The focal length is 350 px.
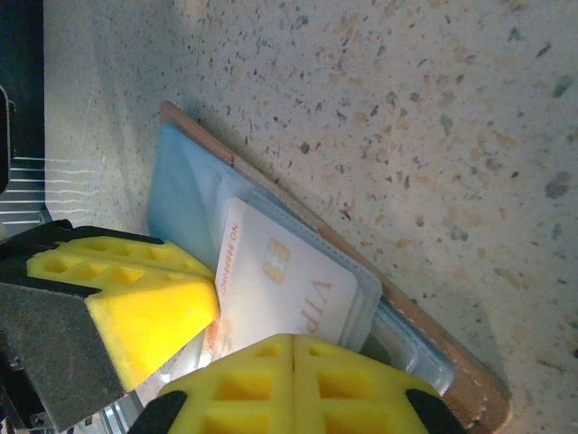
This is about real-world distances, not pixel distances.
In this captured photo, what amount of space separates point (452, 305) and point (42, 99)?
690 mm

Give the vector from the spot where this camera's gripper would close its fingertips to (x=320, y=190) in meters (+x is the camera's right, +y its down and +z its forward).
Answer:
(0.007, -0.043, 0.007)

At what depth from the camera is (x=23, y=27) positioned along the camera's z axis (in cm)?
52.4

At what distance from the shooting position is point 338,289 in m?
0.084

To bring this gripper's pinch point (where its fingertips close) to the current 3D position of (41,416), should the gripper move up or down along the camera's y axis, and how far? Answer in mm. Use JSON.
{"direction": "down", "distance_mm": 36}

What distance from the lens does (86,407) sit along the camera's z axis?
0.113 metres

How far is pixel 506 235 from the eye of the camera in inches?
2.55

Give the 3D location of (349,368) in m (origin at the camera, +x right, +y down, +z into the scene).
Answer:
(0.012, 0.030, 0.071)

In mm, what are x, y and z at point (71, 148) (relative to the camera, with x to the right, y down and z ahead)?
(-231, -76, 370)

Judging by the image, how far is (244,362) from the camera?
0.073m

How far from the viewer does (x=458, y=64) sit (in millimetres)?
70

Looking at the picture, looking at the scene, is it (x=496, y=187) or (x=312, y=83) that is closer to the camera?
(x=496, y=187)

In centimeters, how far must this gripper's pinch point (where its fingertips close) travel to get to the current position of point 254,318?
2.1

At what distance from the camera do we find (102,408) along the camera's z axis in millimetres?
113

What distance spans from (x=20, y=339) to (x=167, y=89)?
12.5 centimetres

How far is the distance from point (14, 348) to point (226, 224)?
0.248 feet

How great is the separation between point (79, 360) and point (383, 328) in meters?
0.093

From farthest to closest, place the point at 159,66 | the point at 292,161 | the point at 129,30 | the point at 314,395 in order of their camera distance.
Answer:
the point at 129,30 > the point at 159,66 > the point at 292,161 > the point at 314,395

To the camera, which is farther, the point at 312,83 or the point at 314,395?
the point at 312,83

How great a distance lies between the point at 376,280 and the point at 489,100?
0.043m

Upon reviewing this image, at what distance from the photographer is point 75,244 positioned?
136 mm

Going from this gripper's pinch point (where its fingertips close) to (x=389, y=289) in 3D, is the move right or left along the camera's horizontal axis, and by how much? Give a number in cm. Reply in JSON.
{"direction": "right", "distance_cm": 2.2}

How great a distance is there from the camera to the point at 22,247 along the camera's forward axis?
132mm

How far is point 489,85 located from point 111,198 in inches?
10.24

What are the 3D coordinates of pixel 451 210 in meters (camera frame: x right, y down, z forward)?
(0.033, -0.002, 0.072)

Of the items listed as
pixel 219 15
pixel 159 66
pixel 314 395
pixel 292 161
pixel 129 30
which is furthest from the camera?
pixel 129 30
